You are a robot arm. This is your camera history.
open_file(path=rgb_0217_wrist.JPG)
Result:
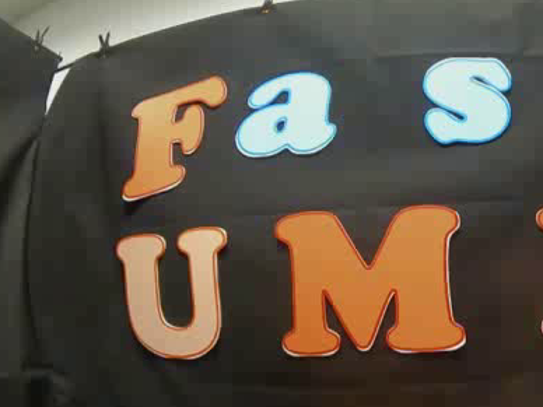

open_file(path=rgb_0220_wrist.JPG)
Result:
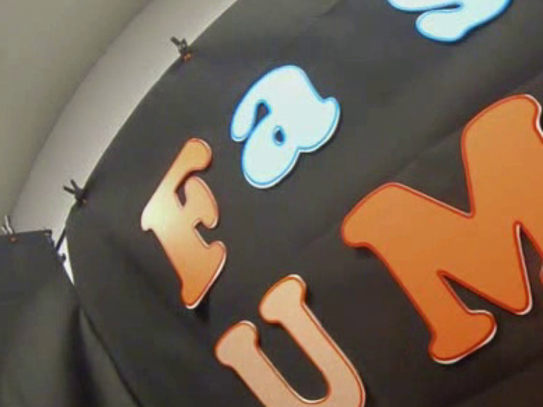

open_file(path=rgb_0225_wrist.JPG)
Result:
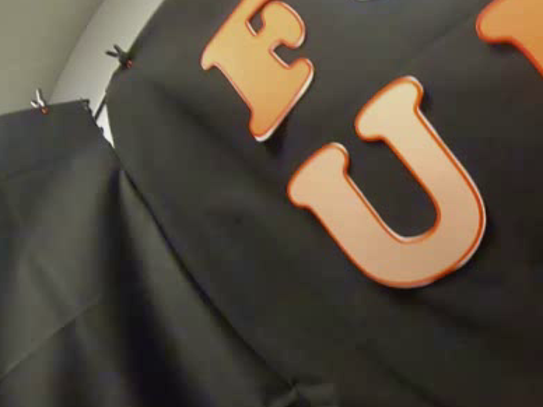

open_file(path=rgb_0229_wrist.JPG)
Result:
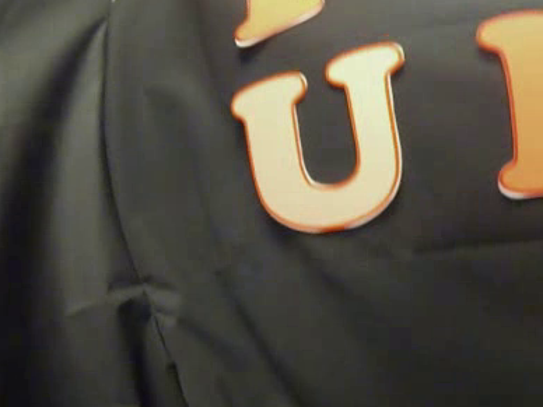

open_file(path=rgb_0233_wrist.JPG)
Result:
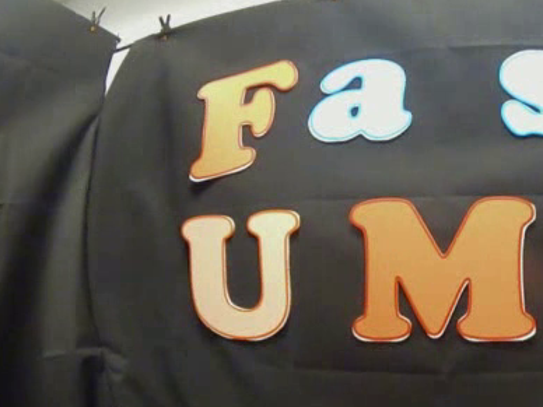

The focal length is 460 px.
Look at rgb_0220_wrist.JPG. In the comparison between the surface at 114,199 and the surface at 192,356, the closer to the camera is the surface at 192,356.
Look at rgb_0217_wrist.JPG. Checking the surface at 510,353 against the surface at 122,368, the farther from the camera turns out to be the surface at 122,368.
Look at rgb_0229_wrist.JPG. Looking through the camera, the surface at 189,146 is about 34 inches away.
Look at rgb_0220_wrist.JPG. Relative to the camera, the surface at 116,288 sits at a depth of 45 inches.
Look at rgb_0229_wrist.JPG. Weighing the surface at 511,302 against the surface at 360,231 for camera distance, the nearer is the surface at 511,302.
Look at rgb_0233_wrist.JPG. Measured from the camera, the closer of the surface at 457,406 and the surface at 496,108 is the surface at 457,406.
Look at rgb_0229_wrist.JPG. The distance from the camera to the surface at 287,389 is 33 inches.
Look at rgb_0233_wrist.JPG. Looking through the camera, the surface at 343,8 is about 46 inches away.
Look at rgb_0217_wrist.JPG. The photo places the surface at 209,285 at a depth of 40 inches.
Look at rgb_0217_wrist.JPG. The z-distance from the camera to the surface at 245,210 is 41 inches.
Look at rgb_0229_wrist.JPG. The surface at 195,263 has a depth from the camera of 34 inches.
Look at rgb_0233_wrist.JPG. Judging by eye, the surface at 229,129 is 46 inches from the camera.
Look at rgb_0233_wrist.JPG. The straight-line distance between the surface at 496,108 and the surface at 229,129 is 25 inches.
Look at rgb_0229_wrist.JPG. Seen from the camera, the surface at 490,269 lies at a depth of 24 inches.
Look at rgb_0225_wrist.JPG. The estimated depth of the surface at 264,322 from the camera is 34 inches.
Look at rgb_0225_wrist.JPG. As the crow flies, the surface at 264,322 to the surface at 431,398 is 14 inches.
